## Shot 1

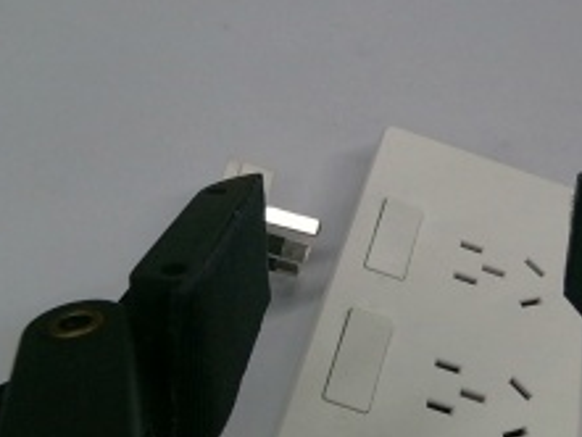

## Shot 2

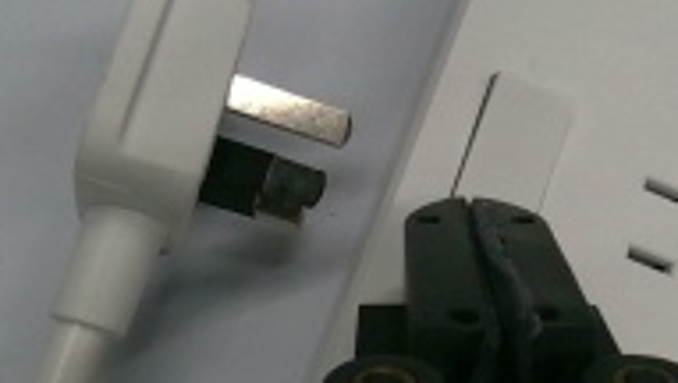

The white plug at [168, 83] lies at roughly 10.9 cm from the camera.
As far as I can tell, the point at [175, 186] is 10.8 cm from the camera.
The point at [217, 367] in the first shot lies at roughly 8.2 cm from the camera.
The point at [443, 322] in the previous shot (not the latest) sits 17.4 cm from the camera.
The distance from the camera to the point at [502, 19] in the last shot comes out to 12.8 cm.
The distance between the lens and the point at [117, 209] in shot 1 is 21.7 cm.
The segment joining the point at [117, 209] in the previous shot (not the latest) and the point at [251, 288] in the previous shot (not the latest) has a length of 13.3 cm.
